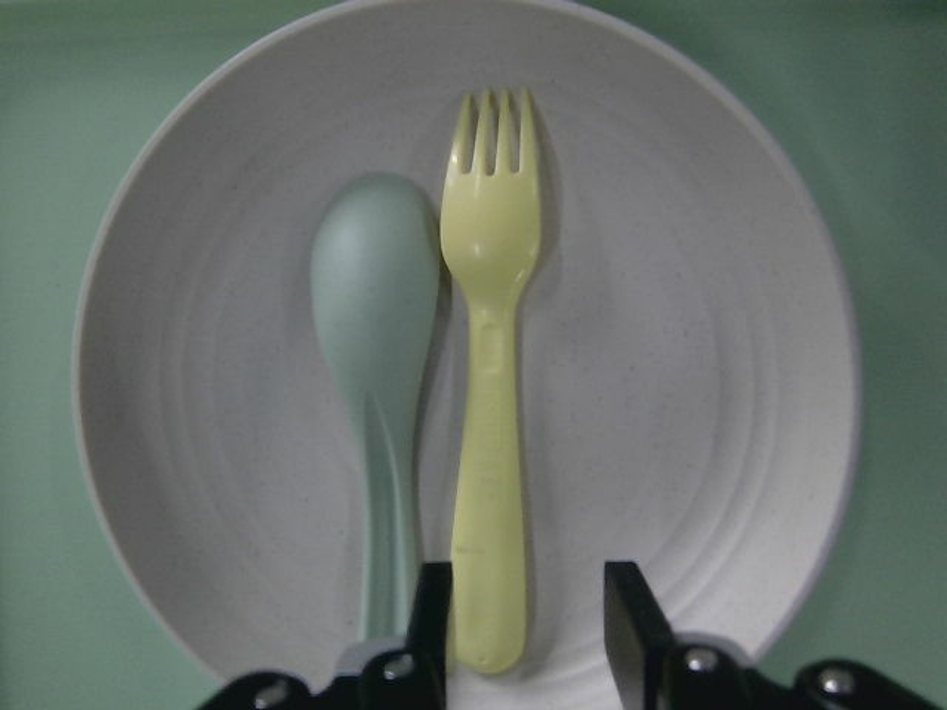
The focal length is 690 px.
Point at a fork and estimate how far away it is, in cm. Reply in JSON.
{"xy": [491, 184], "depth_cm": 17.1}
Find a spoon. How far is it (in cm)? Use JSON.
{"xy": [376, 255], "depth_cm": 17.5}
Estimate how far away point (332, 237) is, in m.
0.181
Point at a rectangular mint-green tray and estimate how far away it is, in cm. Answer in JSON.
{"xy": [844, 80], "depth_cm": 17.4}
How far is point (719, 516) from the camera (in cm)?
18.0
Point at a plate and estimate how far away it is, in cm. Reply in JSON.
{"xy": [688, 351], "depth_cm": 17.9}
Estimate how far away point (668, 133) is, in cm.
16.6
